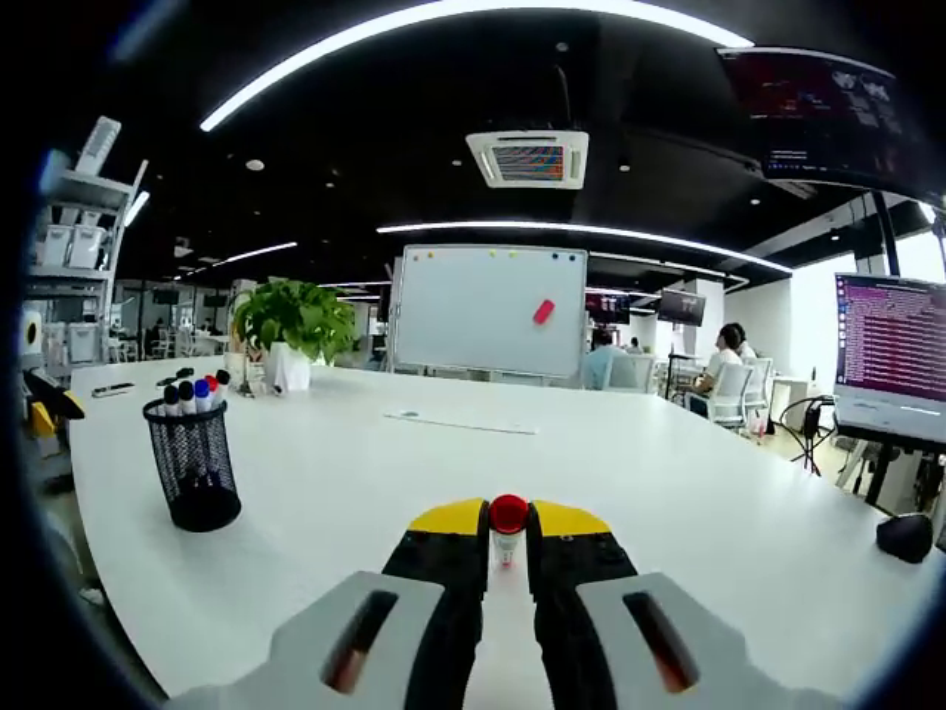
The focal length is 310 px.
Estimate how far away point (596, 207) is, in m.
3.459
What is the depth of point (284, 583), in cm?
12.7
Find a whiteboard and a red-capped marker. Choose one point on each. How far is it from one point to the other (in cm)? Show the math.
Whiteboard: at (467, 299), depth ≈ 142.9 cm
Red-capped marker: at (510, 509), depth ≈ 10.5 cm
Difference across the image ≈ 36.8 cm
Depth difference = 142.9 − 10.5 = 132.4 cm
Distance = √(difference across the image² + depth difference²) = √(36.8² + 132.4²) = 137.4 cm
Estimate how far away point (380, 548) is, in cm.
19.5
